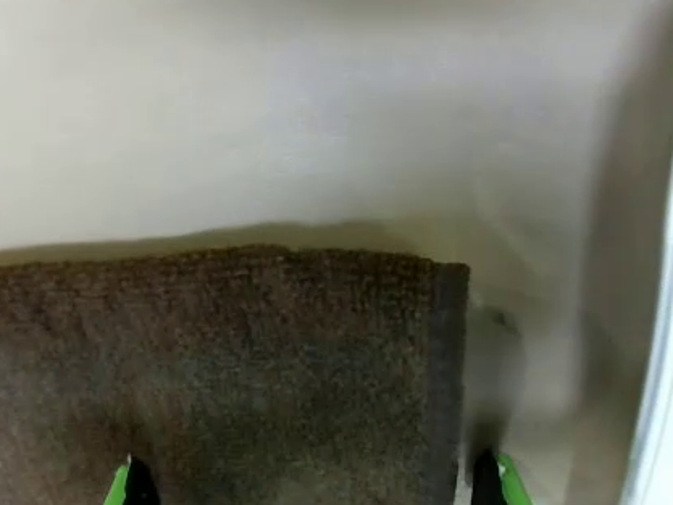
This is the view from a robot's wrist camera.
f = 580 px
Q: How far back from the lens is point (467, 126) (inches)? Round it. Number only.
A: 5
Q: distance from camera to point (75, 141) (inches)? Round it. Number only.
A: 5
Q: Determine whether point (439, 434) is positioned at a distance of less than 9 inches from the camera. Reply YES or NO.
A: YES.
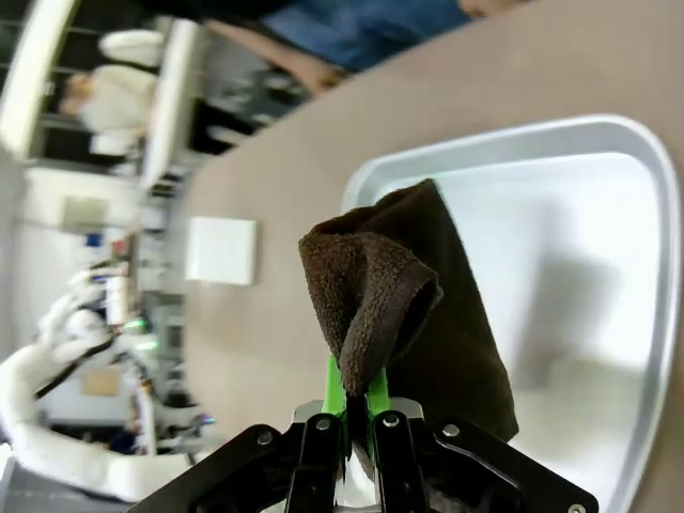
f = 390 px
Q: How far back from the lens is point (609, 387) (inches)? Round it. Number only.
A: 8
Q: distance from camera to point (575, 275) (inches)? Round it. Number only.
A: 9
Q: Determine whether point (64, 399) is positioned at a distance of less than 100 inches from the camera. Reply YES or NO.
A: NO.
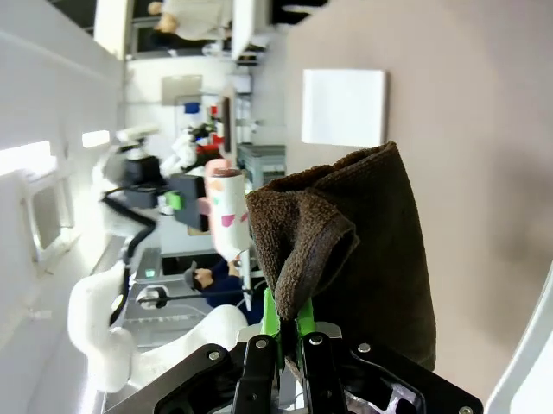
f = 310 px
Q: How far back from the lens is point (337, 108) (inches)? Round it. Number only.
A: 16
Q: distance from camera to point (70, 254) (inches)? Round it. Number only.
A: 112
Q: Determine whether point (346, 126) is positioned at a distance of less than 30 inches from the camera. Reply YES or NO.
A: YES.
